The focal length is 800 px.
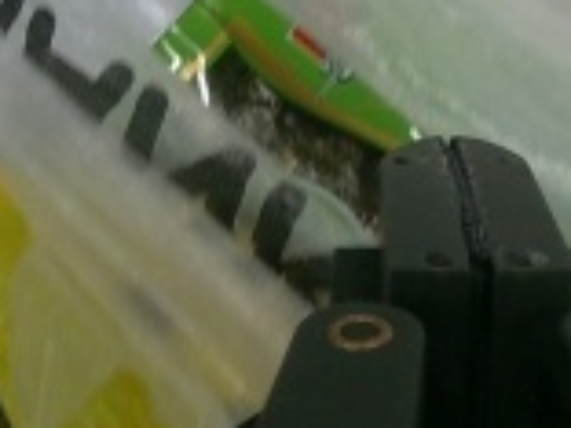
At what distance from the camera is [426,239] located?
0.254ft

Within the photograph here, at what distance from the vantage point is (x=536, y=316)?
0.073 metres

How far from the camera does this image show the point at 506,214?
0.265ft

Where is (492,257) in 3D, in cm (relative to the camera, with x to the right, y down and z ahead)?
(2.0, 0.4, 7.4)

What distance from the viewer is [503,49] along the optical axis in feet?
0.516

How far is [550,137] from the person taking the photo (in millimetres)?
150

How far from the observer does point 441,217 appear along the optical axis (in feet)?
0.266

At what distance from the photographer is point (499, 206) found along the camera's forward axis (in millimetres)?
82

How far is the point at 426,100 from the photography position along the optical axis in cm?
14.8

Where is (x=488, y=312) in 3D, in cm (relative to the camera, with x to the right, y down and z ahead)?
(1.9, 0.9, 7.4)

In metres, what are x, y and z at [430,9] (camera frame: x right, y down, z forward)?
(0.030, -0.043, 0.161)

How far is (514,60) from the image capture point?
0.156 meters
